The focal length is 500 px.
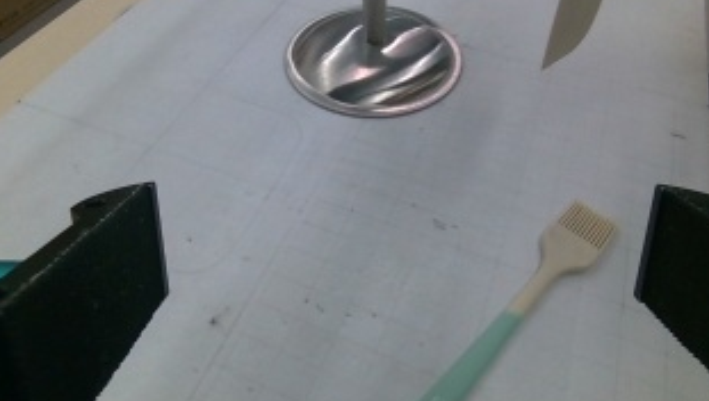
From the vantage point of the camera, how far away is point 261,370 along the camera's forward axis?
262 mm

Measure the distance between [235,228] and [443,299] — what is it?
0.134 metres

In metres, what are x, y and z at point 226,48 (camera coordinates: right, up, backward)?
(-0.110, 0.131, -0.421)

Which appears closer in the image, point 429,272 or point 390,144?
point 429,272

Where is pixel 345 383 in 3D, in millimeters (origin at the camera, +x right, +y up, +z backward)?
(-5, -93, -258)

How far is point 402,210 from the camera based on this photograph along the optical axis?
12.64 inches

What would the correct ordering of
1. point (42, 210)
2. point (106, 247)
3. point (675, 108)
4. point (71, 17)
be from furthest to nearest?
point (71, 17)
point (675, 108)
point (42, 210)
point (106, 247)

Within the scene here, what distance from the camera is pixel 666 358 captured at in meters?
0.264

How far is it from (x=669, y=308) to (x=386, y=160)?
27.8 centimetres

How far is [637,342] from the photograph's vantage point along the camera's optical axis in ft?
0.884

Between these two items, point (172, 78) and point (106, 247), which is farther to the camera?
point (172, 78)

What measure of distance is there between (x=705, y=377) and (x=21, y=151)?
0.450 metres

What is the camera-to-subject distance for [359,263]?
29.8 centimetres

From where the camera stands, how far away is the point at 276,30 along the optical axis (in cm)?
43.5

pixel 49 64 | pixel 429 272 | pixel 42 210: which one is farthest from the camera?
pixel 49 64

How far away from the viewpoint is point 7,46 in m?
1.421

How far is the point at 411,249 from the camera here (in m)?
0.304

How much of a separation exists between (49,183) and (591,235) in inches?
14.02

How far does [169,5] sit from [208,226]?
26.3cm

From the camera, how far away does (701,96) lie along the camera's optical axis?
382 millimetres

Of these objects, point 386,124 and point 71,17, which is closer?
point 386,124

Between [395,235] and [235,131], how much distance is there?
0.476 feet

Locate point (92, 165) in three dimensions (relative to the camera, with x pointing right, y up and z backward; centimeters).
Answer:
(-18.4, 2.5, -34.5)
